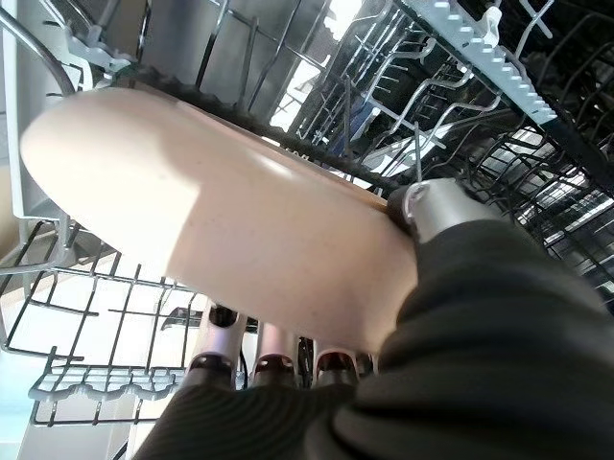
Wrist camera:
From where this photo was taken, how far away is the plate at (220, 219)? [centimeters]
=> Roughly 7.6cm.
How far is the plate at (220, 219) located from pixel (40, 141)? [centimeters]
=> ~4.9cm
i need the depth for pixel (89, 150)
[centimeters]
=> I'd estimate 7.3cm.
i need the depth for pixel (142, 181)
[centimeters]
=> I'd estimate 7.4cm.
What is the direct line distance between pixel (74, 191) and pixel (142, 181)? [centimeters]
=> Straight line: 1.8cm.
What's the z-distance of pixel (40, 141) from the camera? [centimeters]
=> Its depth is about 7.4cm.
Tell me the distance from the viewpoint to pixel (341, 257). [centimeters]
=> About 8.2cm from the camera.
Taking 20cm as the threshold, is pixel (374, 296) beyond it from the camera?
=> No
